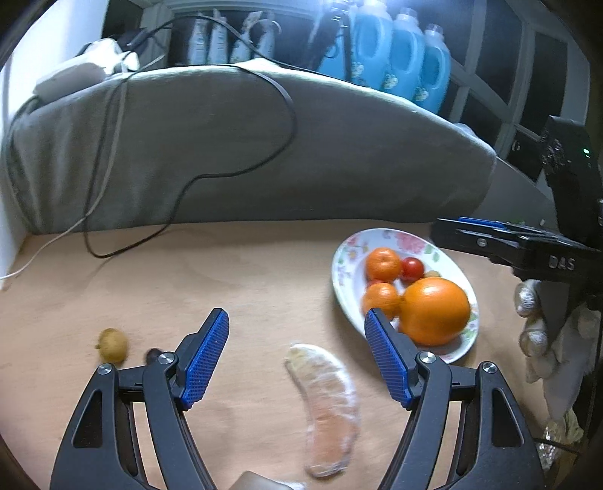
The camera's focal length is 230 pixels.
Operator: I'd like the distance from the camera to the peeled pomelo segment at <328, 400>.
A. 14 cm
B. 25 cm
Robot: A. 14 cm
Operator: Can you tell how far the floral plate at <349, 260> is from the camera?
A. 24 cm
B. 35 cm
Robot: A. 24 cm
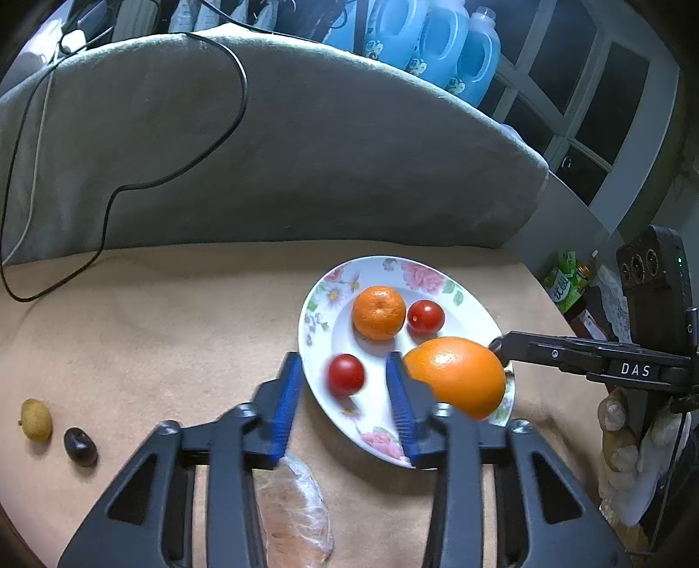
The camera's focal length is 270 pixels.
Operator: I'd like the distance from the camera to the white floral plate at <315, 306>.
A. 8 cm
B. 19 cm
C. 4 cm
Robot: B. 19 cm
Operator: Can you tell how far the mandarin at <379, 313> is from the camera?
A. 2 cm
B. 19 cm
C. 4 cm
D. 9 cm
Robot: B. 19 cm
